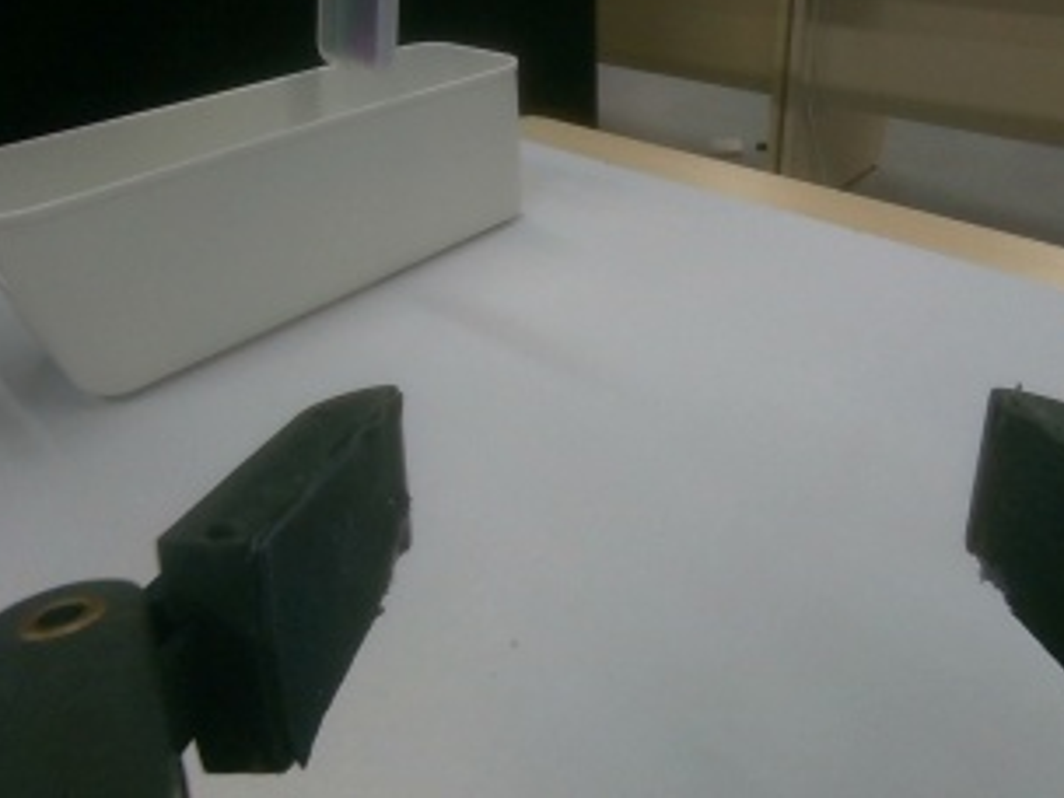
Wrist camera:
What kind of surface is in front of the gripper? A flat white tabletop
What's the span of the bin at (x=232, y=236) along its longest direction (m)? 0.259 meters
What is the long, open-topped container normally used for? It is normally used for storing and organising small items.
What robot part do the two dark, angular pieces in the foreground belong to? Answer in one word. Gripper
